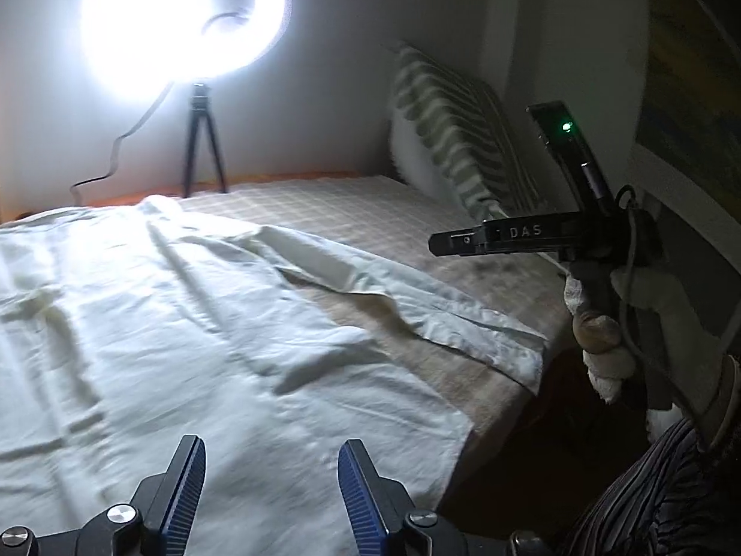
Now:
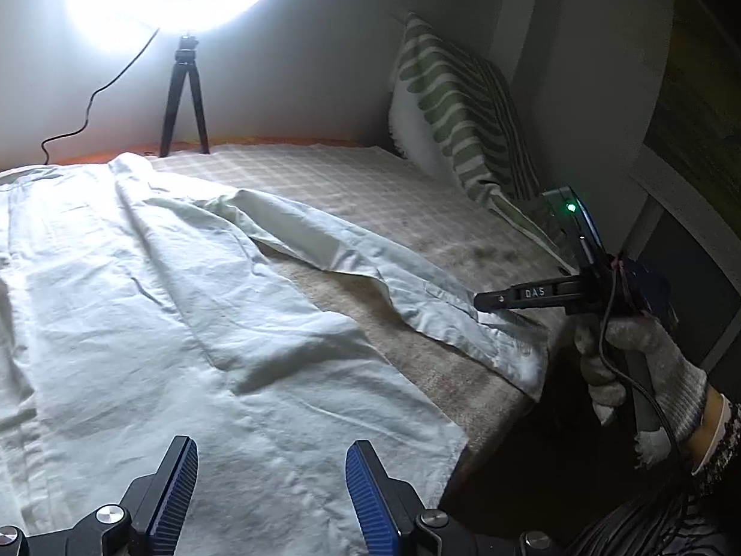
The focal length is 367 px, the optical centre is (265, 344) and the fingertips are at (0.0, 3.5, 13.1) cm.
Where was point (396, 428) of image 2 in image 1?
[409, 417]
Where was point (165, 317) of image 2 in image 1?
[210, 336]
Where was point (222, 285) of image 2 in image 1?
[255, 308]
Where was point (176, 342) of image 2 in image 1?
[221, 355]
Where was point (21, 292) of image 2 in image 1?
[76, 319]
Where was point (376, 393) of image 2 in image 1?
[391, 390]
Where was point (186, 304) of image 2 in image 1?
[227, 325]
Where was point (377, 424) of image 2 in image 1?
[394, 415]
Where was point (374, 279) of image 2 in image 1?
[384, 297]
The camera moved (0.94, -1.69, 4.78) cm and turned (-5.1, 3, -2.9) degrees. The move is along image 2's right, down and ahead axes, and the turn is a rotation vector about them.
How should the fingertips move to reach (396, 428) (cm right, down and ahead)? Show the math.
Match in image 1: (409, 417)
Lens distortion: small
Without the rotation = (409, 417) rotated by (5.1, -3, 2.9) degrees = (382, 389)
Parallax in y = 389 − 428 = -39 px
Pixels from centre = 389 − 344 = 45 px
Depth = (focal length × move down − pixels from centre × move ahead) ÷ parallax = (367 × (-1.69) − 45 × 4.78) ÷ (-39) = (-620.23 − 215.1) ÷ (-39) = -835.33 ÷ (-39) = 21.4 cm
Right of the camera ≈ 8.1 cm
Down from the camera ≈ 5.2 cm
From the fingertips = (right, down, depth) − fingertips = (8.1, 5.2, 21.4) − (0.0, 3.5, 13.1) = (8.1, 1.7, 8.3) cm
Would closing now pinch that exact spot? no
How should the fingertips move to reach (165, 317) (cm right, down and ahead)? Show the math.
Match in image 1: (210, 336)
Lens distortion: too large to triangulate
Estimated depth ≈ 24.5 cm
Right of the camera ≈ -6.9 cm
Down from the camera ≈ -1.8 cm
From the fingertips = (right, down, depth) − fingertips = (-6.9, -1.8, 24.5) − (0.0, 3.5, 13.1) = (-6.9, -5.3, 11.4) cm
Would closing now pinch that exact spot? no
